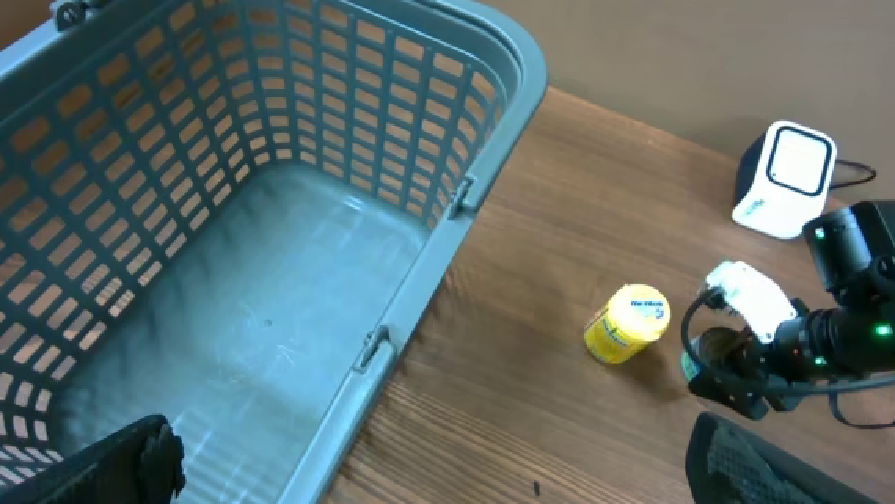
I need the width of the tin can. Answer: 2.1 inches
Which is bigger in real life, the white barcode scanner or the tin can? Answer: The white barcode scanner
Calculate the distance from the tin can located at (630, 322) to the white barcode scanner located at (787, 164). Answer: 13.7 inches
